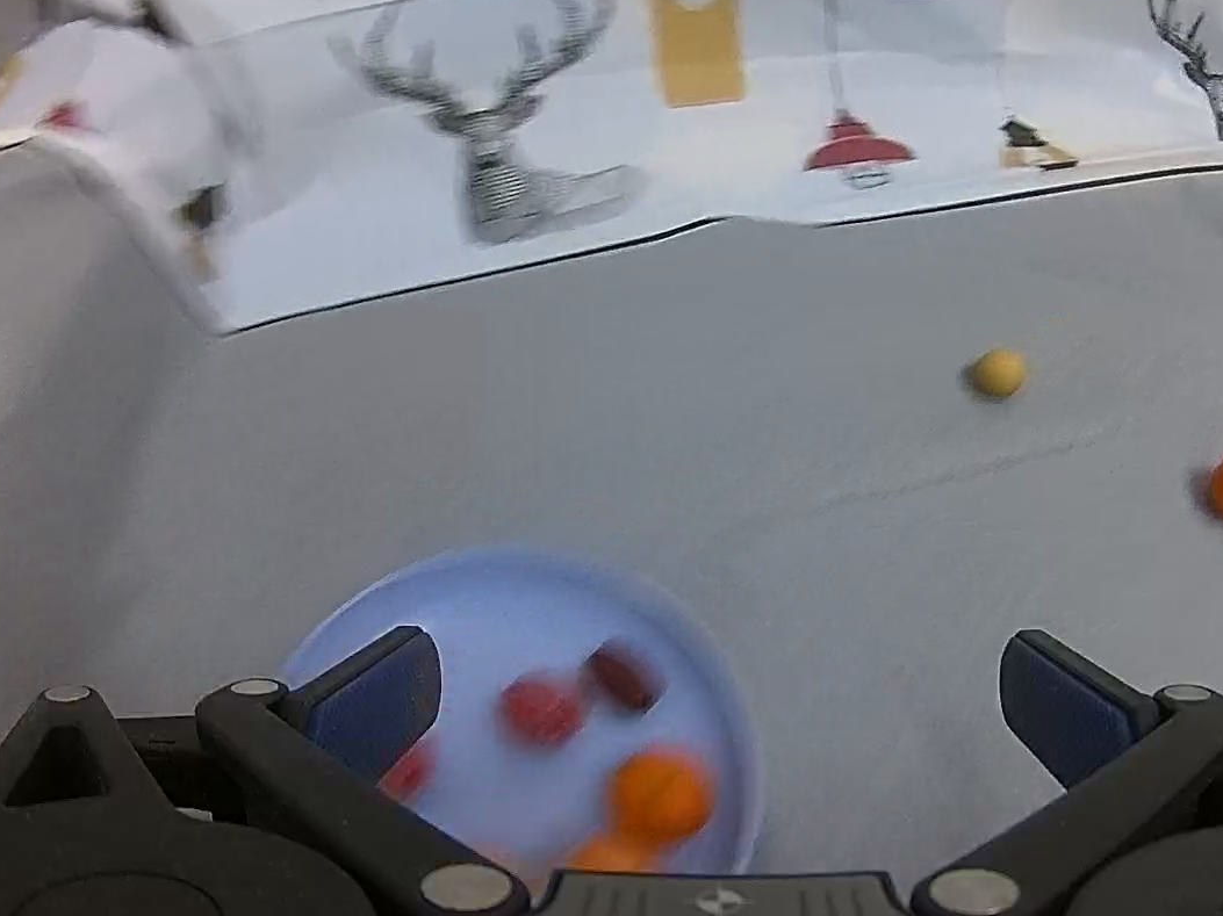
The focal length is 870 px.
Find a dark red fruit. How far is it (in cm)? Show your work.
Position in the image: (541, 708)
Opposite edges: (518, 679), (567, 740)
Size in pixels = √((567 - 518)² + (740 - 679)²) = 78 px
Actual size ≈ 3.0 cm
Distance = focal length · actual size / size in pixels = 870 · 3.0 / 78 = 33.5 cm
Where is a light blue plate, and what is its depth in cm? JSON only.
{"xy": [503, 614], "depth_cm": 35.1}
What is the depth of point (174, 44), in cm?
44.3
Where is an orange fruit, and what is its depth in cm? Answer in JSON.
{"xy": [657, 792], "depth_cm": 28.8}
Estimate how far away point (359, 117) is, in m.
0.519
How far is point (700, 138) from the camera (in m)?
0.576
